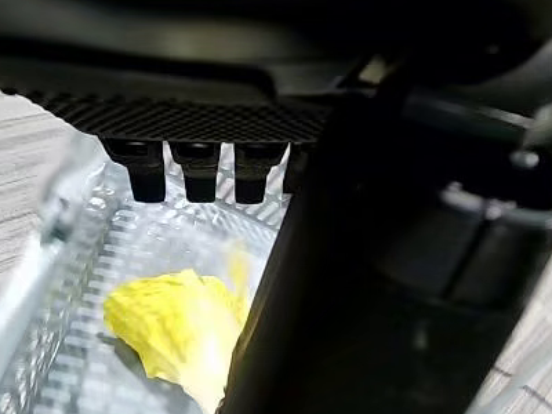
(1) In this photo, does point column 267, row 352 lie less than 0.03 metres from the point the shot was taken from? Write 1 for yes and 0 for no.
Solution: 0
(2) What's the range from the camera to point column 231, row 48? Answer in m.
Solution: Around 0.052 metres
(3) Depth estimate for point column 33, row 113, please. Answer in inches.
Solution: Around 40.4 inches
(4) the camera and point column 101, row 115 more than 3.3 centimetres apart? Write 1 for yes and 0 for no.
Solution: 1
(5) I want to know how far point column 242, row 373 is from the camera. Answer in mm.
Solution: Around 68 millimetres
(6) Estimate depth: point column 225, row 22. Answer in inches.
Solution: Around 1.9 inches
